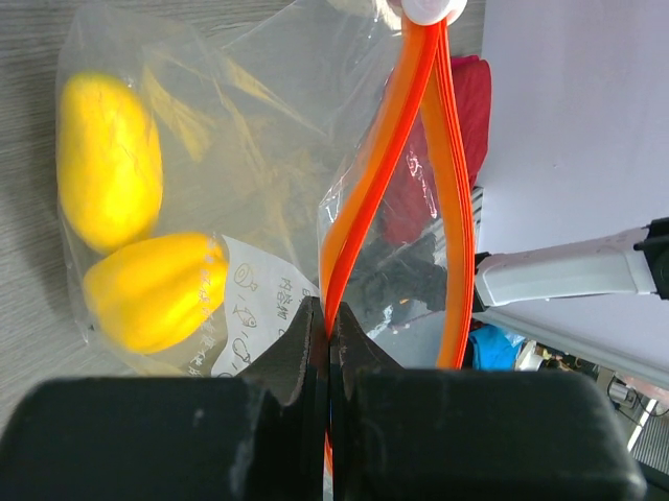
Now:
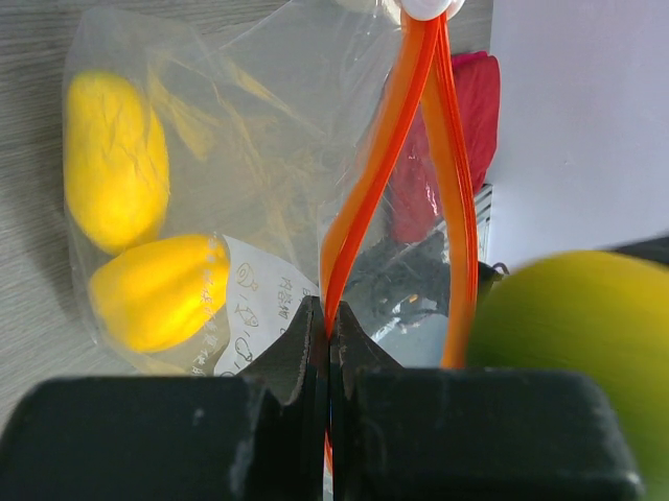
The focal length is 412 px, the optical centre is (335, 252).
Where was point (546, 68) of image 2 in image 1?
[536, 73]
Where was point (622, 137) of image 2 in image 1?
[610, 142]
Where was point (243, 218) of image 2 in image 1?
[234, 219]
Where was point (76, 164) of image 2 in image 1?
[67, 163]
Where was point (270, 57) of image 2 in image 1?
[263, 58]
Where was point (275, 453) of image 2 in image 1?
on the gripper
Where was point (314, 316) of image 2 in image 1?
on the gripper
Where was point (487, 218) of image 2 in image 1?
[478, 221]
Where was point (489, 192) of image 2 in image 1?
[480, 195]
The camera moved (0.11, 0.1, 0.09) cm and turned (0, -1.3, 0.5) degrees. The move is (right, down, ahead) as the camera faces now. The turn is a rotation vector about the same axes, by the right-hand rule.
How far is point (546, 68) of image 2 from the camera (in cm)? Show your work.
Same point in image 1: (536, 73)
Lens distortion: small
Without the rotation = (536, 73) rotated by (0, 1.3, -0.5) degrees = (546, 69)
Shift in y = 69 - 68 = 1 px, too small to triangulate
Depth by eye ≈ 68.0 cm
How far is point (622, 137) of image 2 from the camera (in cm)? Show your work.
Same point in image 1: (610, 142)
Lens distortion: small
Without the rotation = (610, 142) rotated by (0, 1.3, -0.5) degrees = (623, 138)
Shift in x = 623 - 622 = 1 px, too small to triangulate
Depth by eye ≈ 65.5 cm
